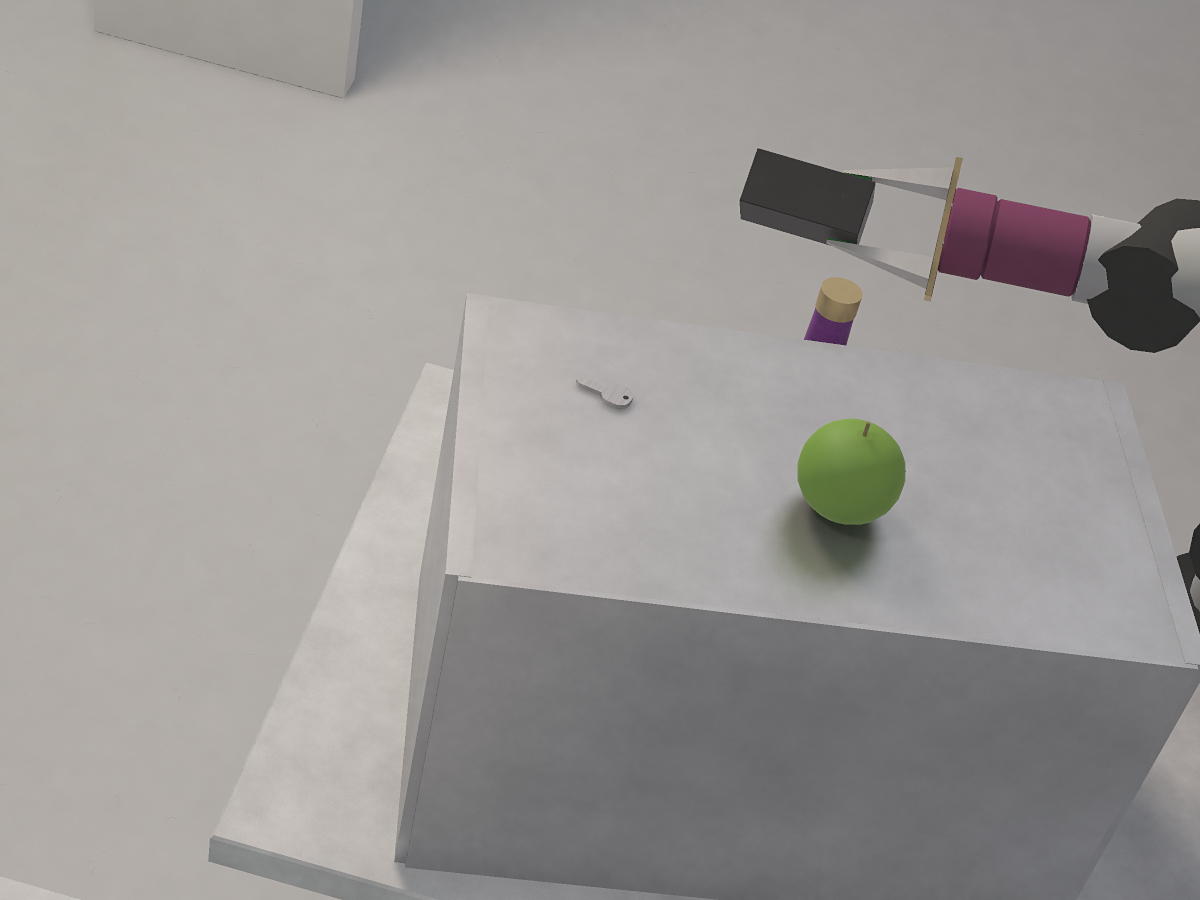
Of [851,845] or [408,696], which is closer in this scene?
[851,845]

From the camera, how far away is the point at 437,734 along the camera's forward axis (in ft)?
4.15

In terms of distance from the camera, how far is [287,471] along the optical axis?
278.7 centimetres

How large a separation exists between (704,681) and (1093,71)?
3086mm

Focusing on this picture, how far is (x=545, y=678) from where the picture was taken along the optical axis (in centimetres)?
123.0

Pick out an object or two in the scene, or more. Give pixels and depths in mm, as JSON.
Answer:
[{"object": "key", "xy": [609, 393], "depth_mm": 1315}]

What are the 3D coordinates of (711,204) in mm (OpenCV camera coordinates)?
(192, -422, 3450)

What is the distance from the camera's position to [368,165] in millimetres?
3358

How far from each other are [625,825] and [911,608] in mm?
254

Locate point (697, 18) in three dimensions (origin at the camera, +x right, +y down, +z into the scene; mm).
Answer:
(190, -841, 3912)

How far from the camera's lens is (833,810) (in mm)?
1319

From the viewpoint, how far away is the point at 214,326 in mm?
2986

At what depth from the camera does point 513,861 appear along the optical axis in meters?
1.35

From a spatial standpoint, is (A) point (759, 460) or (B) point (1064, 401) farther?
(B) point (1064, 401)

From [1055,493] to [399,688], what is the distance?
494 millimetres

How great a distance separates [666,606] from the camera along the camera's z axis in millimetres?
1187

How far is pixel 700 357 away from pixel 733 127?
234.4 cm

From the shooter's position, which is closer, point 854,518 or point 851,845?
point 854,518
